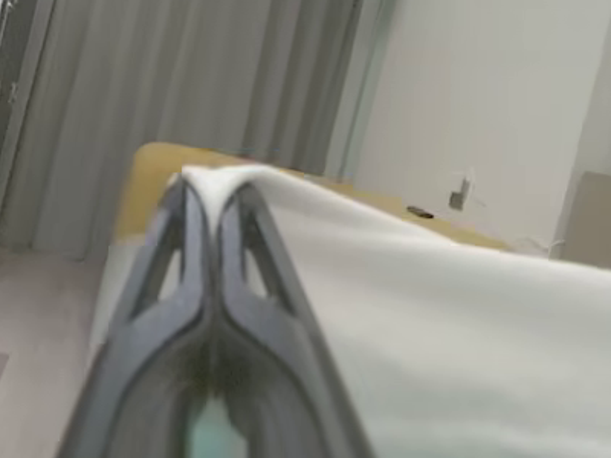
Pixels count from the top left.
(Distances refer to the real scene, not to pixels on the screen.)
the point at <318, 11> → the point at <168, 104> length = 0.8 m
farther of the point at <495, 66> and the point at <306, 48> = The point at <306, 48>
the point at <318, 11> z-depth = 3.5 m
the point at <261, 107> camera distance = 3.5 m
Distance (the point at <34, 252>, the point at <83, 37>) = 1.0 m
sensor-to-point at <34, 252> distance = 3.3 m
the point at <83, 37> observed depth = 3.2 m
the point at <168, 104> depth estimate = 3.4 m
